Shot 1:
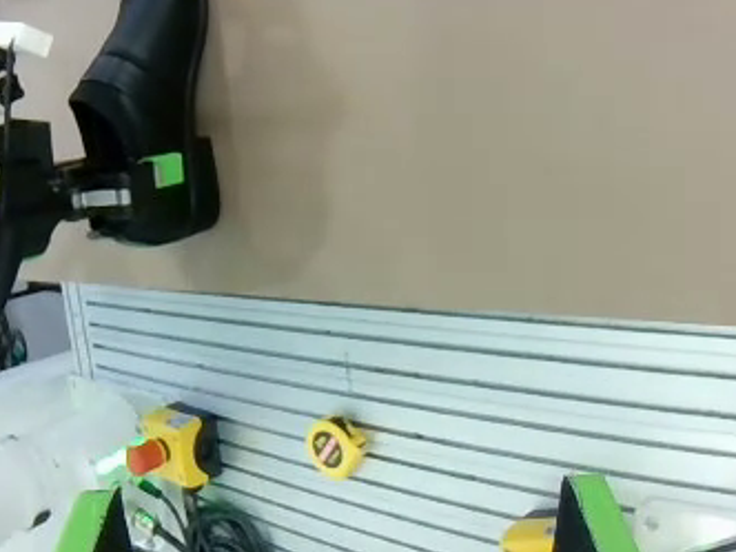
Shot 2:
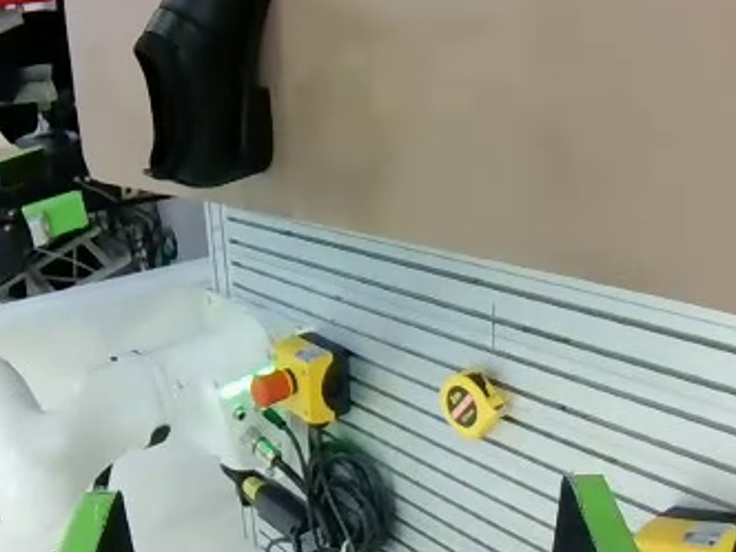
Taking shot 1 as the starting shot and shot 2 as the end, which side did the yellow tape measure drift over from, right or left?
Left
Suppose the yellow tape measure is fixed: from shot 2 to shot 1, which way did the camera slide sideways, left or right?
Right
